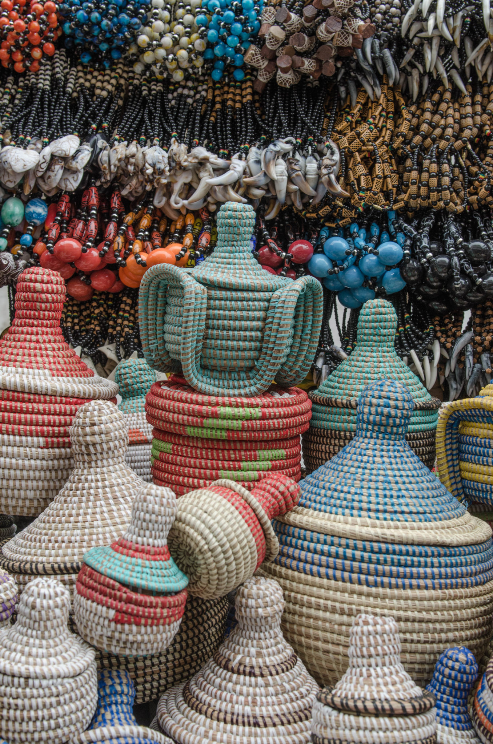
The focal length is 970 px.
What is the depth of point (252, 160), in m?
1.665
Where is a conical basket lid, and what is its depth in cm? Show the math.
Position in the image: (372, 357)
Endpoints: (353, 397), (393, 308)
Span in pixels = sqrt((393 - 353)^2 + (397 - 308)^2) = 98 px
True span ≈ 14.6 cm
Depth = focal length * true span / span in pixels = 970 * 14.6 / 98 = 144.5 cm
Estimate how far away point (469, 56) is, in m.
1.663
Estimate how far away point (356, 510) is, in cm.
119.9
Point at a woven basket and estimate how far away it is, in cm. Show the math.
Position in the image: (230, 316)
Endpoints: (139, 294), (318, 338)
Span in pixels = sqrt((318 - 139)^2 + (338 - 294)^2) = 184 px
True span ≈ 24.7 cm
Depth = focal length * true span / span in pixels = 970 * 24.7 / 184 = 130.2 cm
